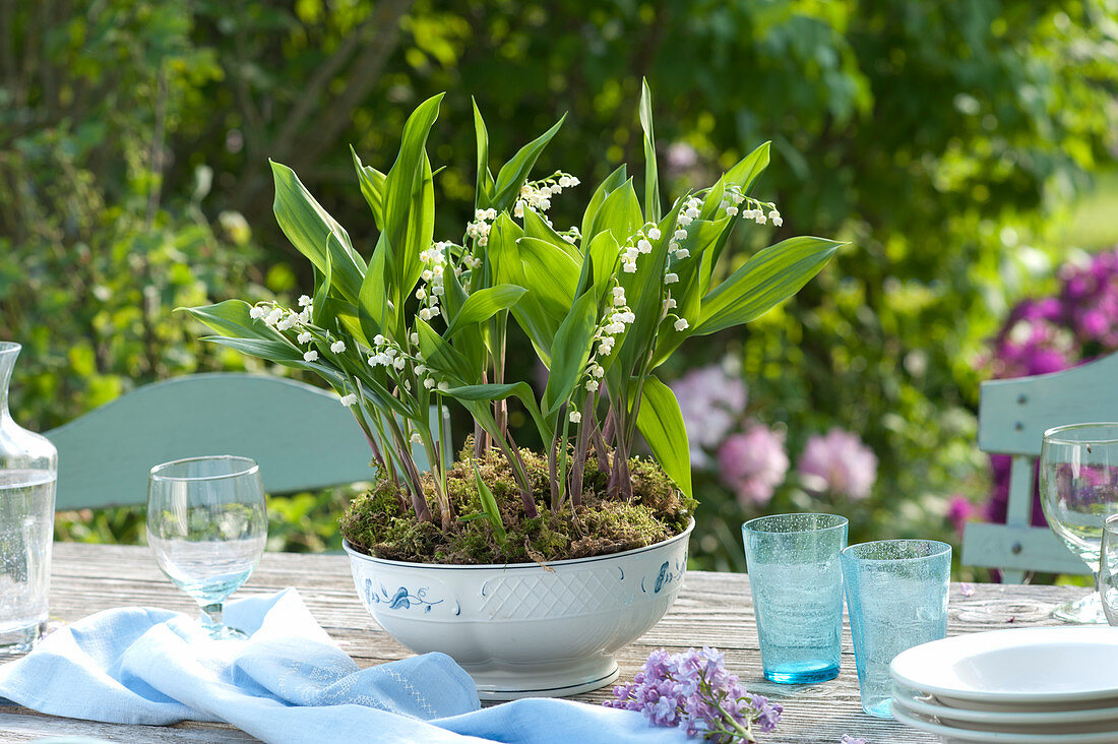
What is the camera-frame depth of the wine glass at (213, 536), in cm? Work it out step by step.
Edges: (213, 456), (213, 638)
Actual span parallel to the image plane ≈ 14.8 cm
Apparent span = 638 - 456 = 182 px
Focal length ≈ 3070 px
Depth = focal length * actual span / apparent span = 3070 * 14.8 / 182 = 249.6 cm
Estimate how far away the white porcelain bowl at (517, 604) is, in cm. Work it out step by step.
Edges: (357, 595), (685, 577)
Actual span parallel to the image plane ≈ 25.6 cm
Apparent span = sqrt((685 - 357)^2 + (595 - 577)^2) = 328 px
Depth = focal length * actual span / apparent span = 3070 * 25.6 / 328 = 239.6 cm
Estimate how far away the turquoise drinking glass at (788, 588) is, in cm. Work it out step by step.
Edges: (794, 513), (794, 683)
Actual span parallel to the image plane ≈ 13.4 cm
Apparent span = 683 - 513 = 170 px
Depth = focal length * actual span / apparent span = 3070 * 13.4 / 170 = 242.0 cm
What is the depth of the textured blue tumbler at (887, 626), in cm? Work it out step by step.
Edges: (891, 539), (890, 718)
Actual span parallel to the image plane ≈ 13.6 cm
Apparent span = sqrt((891 - 890)^2 + (718 - 539)^2) = 179 px
Depth = focal length * actual span / apparent span = 3070 * 13.6 / 179 = 233.3 cm
